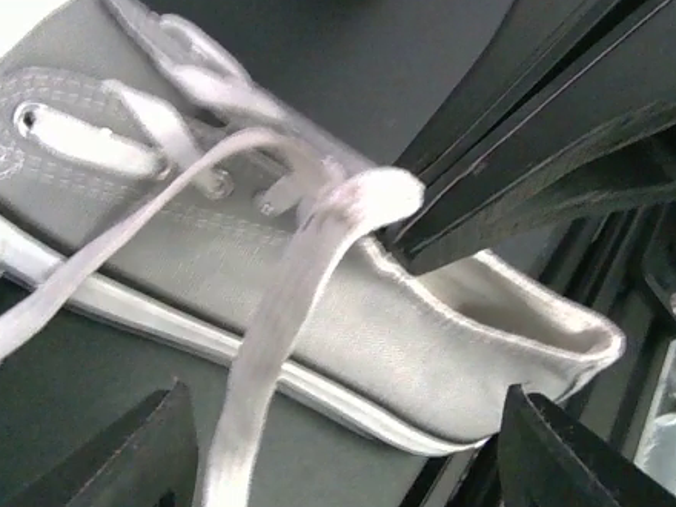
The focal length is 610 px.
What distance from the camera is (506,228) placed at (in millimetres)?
101

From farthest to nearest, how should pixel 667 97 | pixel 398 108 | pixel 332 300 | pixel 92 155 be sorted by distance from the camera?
pixel 398 108 → pixel 332 300 → pixel 92 155 → pixel 667 97

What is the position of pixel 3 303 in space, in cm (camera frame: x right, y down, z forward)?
(-9.3, 1.4, 16.9)

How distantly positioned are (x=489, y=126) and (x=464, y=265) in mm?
104

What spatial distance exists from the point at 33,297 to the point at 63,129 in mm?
44

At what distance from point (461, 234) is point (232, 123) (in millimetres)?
98

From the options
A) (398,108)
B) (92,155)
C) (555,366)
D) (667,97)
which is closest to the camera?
(667,97)

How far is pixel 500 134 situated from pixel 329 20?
0.22 meters

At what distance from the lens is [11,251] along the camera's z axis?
15.6 cm

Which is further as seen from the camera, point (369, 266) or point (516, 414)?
point (369, 266)

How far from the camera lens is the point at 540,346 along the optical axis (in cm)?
19.6

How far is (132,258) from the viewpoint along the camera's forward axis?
0.552 ft

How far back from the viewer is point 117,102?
156mm

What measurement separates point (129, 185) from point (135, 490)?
0.353 feet

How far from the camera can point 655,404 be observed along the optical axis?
1.039ft

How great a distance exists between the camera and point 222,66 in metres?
0.17

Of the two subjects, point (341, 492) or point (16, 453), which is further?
point (341, 492)

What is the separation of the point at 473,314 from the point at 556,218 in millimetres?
91

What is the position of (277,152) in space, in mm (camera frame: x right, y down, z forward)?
(-17, -28, 165)

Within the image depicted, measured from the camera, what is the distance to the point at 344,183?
93mm

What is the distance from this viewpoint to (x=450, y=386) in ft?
0.65

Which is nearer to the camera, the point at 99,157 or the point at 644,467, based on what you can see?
the point at 99,157

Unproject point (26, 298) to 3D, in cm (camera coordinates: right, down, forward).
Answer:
(-8.2, 1.2, 15.9)
